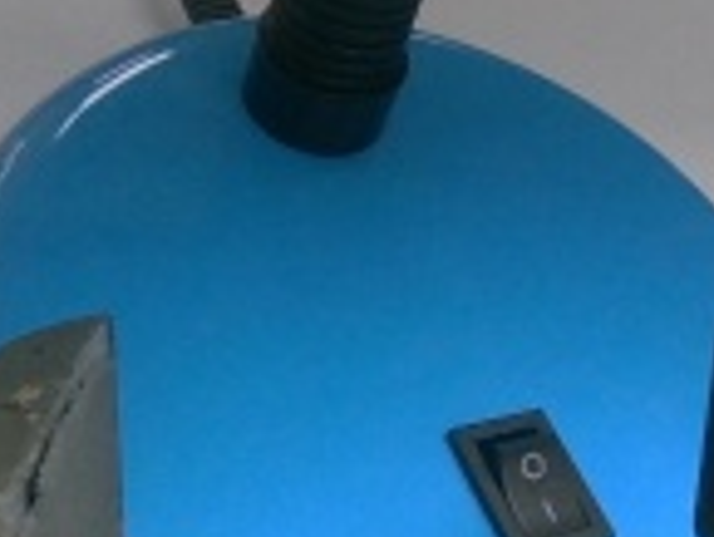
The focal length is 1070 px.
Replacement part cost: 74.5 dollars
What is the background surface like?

It is a plain, light grey surface.

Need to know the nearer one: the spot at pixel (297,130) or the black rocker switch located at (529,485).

black rocker switch located at (529,485)

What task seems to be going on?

The gripper seems to be approaching a blue lamp-like device, perhaps to press its switch.

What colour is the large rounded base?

Bright blue.

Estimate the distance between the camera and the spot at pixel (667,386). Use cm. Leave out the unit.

16.0

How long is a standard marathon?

A standard marathon is about 42.2 kilometres long.

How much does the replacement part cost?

74.5 dollars.

